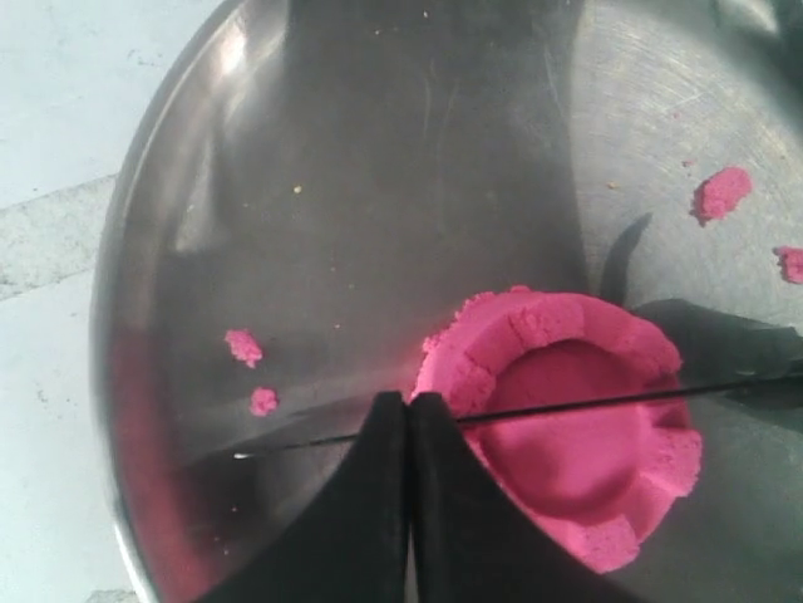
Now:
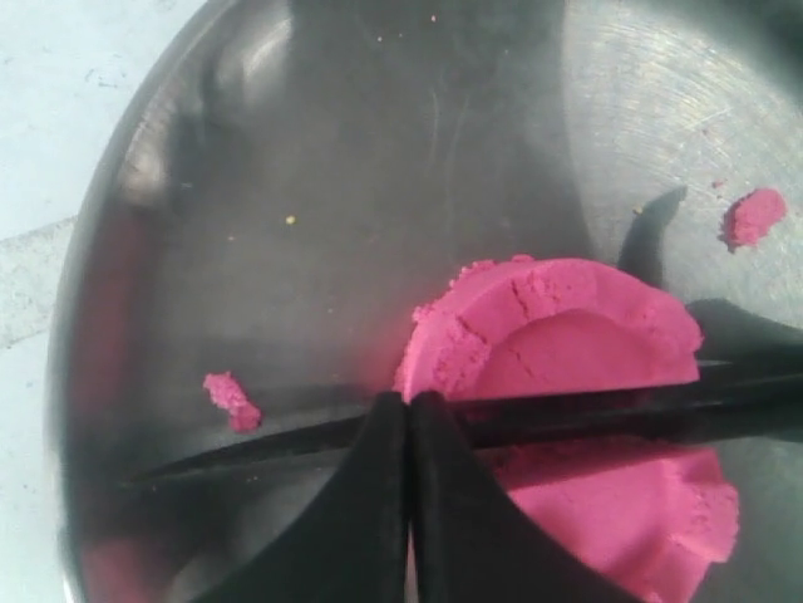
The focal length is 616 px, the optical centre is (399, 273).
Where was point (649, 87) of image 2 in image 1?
[624, 75]
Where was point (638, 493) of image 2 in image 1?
[602, 419]
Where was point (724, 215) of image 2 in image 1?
[695, 191]
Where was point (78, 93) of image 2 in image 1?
[120, 71]
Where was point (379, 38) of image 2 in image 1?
[377, 31]
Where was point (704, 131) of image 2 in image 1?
[675, 114]
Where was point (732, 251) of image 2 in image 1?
[702, 225]
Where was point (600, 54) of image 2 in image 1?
[579, 46]
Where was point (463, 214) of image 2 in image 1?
[453, 182]
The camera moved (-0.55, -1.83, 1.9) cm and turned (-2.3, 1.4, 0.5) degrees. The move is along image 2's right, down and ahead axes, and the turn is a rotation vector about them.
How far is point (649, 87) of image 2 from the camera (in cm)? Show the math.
Same point in image 1: (624, 75)
Lens distortion: small
Corrected for the turn = (624, 75) rotated by (2.3, -1.4, -0.5) degrees = (608, 47)
Disparity in x = 608 - 649 = -41 px
Pixels from centre = 608 - 399 = 209 px
Depth = (focal length × move right - pixels from centre × move ahead) / disparity = (616 × (-0.55) - 209 × 1.9) / (-41) = (-338.8 - 397.1) / (-41) = -735.9 / (-41) = 17.9 cm
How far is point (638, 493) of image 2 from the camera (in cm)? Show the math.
Same point in image 1: (602, 419)
Lens distortion: small
Corrected for the turn = (602, 419) rotated by (2.3, -1.4, -0.5) degrees = (585, 390)
Disparity in y = 390 - 493 = -103 px
Pixels from centre = 390 - 273 = 117 px
Depth = (focal length × move down - pixels from centre × move ahead) / disparity = (616 × (-1.83) - 117 × 1.9) / (-103) = (-1127.28 - 222.3) / (-103) = -1349.58 / (-103) = 13.1 cm
